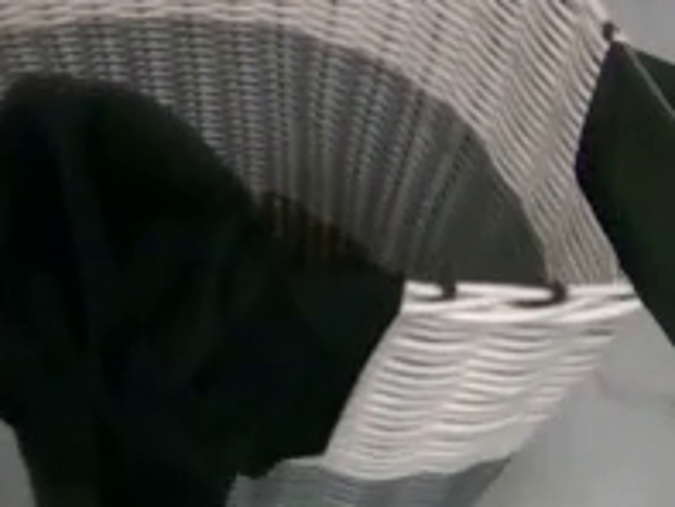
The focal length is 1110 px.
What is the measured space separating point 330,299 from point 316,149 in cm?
38.0

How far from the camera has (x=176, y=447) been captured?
41.9cm

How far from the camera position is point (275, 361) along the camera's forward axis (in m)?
0.43

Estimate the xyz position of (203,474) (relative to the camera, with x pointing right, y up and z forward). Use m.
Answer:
(-0.052, -0.083, 0.429)

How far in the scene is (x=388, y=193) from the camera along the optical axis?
2.561 feet

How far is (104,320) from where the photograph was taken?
379 millimetres

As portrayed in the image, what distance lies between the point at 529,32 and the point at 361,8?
0.14 m

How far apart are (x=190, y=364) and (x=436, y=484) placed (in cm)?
19.4

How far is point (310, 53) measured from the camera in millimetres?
746

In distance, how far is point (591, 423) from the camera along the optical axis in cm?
98.3

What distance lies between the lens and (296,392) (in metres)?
0.45

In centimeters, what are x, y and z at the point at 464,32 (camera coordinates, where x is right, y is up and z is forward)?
(7.0, 12.7, 65.4)

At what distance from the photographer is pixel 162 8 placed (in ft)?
2.43

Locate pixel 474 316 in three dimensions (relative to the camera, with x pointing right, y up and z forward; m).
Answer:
(0.048, -0.022, 0.438)

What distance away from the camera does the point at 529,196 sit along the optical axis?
63.5 centimetres
